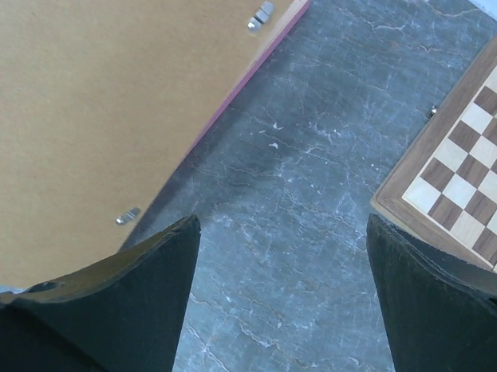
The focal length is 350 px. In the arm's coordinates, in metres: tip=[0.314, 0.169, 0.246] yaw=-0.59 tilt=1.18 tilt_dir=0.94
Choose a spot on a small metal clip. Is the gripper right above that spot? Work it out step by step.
Small metal clip: at (125, 218)
Where the gripper would land: (266, 259)
Offset right in the image: about -0.123 m
Offset up in the image: about 0.029 m
Image right, in the arm's axes = (cos(yaw), sin(yaw)) = (cos(-0.59), sin(-0.59)) = (0.831, -0.556)
Image up, in the arm's axes = (-sin(yaw), cos(yaw)) = (0.556, 0.831)
Move = offset right * image right + offset up * image up = -0.123 * (0.831, -0.556) + 0.029 * (0.556, 0.831) = (-0.086, 0.092) m
New position = tip + move = (0.314, 0.169) + (-0.086, 0.092) = (0.228, 0.261) m
Distance to move = sqrt((-0.086)^2 + 0.092^2) = 0.126 m
Lined up (within 0.02 m)? 0.126 >= 0.02, so no
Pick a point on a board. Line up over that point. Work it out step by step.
Board: at (496, 202)
Where the gripper would land: (266, 259)
Offset right in the image: about 0.255 m
Offset up in the image: about 0.060 m
Image right, in the arm's axes = (cos(yaw), sin(yaw)) = (cos(-0.59), sin(-0.59)) = (0.831, -0.556)
Image up, in the arm's axes = (-sin(yaw), cos(yaw)) = (0.556, 0.831)
Move = offset right * image right + offset up * image up = 0.255 * (0.831, -0.556) + 0.060 * (0.556, 0.831) = (0.245, -0.092) m
New position = tip + move = (0.314, 0.169) + (0.245, -0.092) = (0.559, 0.077) m
Distance to move = sqrt(0.245^2 + (-0.092)^2) = 0.262 m
Lined up already (within 0.02 m)? 0.262 >= 0.02, so no
